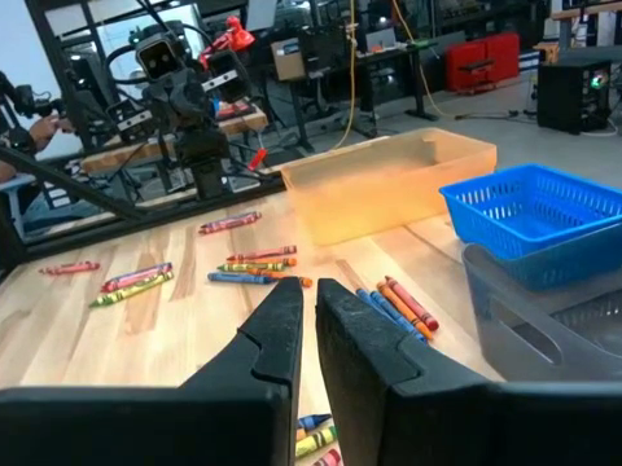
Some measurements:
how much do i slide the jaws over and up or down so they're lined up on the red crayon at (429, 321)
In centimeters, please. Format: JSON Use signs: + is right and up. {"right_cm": 11.2, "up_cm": -13.4}
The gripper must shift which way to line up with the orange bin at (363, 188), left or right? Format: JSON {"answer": "right"}
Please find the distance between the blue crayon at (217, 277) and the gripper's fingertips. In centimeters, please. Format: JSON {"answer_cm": 40.6}
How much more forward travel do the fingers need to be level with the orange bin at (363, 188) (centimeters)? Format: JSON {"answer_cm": 38.4}
